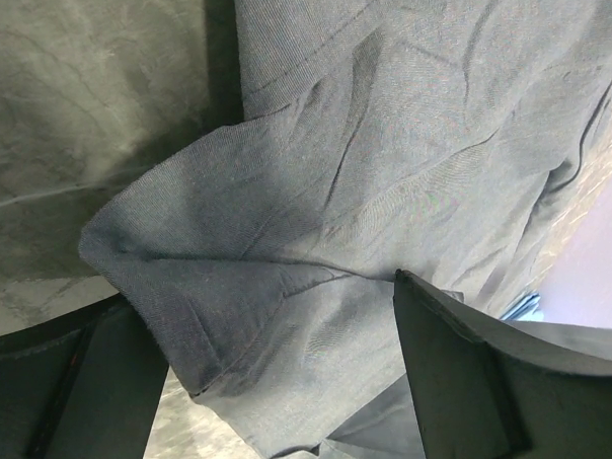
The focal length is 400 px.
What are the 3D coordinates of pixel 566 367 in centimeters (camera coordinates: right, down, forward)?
(4.1, 2.2, 6.2)

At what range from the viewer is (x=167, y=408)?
0.683ft

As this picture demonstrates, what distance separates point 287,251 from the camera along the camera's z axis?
0.585 feet

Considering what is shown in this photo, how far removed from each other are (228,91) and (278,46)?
21mm

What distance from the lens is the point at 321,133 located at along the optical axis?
0.470ft

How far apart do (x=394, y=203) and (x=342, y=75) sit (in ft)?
0.295

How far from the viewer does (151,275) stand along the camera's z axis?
0.123 meters

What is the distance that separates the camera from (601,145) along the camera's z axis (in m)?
0.411

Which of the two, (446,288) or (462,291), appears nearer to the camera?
(446,288)

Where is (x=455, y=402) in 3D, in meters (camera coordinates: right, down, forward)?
(0.034, 0.039, 0.089)

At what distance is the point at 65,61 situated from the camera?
3.47 inches

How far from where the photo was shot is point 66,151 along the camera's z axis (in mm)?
100

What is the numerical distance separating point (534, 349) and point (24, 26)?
122 millimetres

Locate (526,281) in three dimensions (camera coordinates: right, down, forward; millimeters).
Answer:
(365, 86, 655)

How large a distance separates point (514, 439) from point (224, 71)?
0.359 ft

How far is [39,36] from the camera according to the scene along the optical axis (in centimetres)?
8.3

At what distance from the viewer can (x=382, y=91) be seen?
144 millimetres

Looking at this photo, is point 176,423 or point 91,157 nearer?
point 91,157

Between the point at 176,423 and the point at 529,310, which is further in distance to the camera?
the point at 529,310

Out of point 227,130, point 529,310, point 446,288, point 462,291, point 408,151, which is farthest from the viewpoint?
point 529,310

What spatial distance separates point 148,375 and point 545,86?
23.1cm

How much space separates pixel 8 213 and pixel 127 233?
3.0cm

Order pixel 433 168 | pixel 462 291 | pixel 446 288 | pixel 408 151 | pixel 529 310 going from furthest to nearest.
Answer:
pixel 529 310, pixel 462 291, pixel 446 288, pixel 433 168, pixel 408 151
